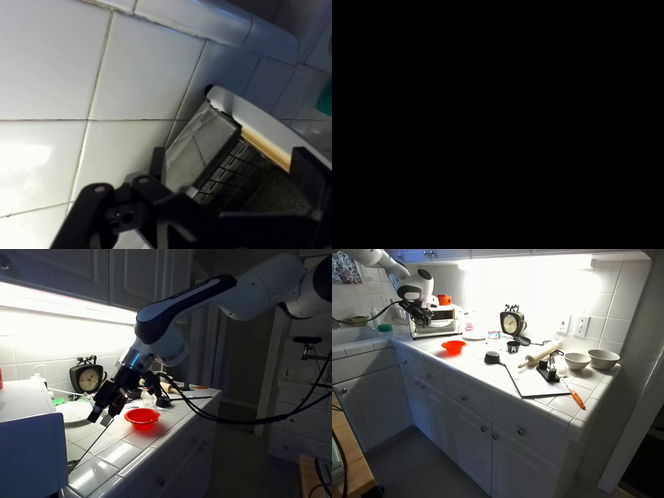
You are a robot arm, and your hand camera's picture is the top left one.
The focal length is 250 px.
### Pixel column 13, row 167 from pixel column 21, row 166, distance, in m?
0.006 meters or so.

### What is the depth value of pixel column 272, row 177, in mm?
Roughly 445 millimeters.

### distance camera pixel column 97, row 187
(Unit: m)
I'd say 0.111 meters.

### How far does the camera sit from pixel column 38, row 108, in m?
It's about 0.219 meters away.

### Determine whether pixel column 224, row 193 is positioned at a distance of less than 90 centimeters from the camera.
Yes.

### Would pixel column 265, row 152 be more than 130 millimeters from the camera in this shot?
Yes.

